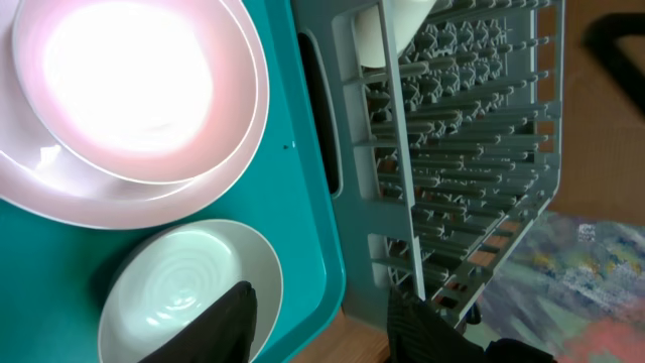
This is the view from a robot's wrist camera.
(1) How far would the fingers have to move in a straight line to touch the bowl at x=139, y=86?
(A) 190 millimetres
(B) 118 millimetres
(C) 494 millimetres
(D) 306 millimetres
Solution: (A)
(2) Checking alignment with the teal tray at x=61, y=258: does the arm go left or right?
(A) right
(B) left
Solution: (B)
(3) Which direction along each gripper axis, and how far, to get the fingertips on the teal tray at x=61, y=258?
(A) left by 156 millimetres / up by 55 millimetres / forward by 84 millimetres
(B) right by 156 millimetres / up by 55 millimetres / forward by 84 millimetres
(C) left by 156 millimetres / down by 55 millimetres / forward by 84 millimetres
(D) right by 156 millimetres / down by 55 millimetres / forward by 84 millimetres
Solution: (C)
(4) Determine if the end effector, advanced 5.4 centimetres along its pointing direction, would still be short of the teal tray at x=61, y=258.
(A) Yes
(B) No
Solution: (A)
